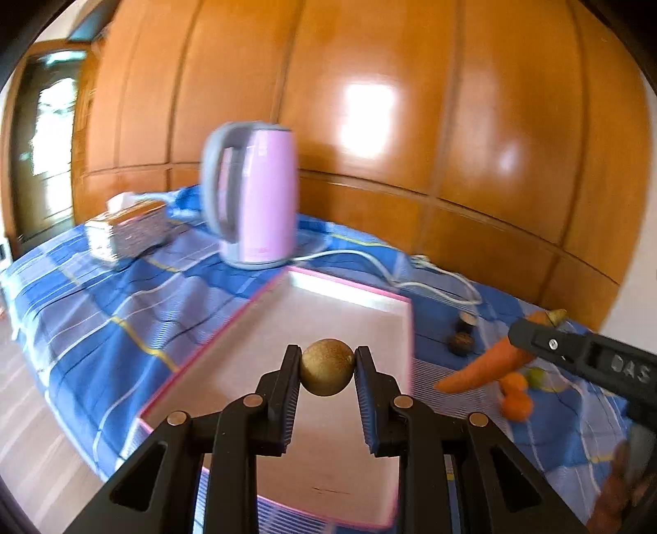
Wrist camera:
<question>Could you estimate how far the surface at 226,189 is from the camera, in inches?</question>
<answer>13.9 inches</answer>
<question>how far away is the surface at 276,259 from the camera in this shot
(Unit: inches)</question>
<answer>16.8 inches</answer>
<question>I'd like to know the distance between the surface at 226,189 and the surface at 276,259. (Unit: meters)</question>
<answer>0.147 meters</answer>
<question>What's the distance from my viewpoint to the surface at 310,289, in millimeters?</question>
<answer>383 millimeters</answer>
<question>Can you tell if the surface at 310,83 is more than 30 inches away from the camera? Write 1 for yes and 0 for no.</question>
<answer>0</answer>
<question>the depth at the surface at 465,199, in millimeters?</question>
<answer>480 millimeters</answer>
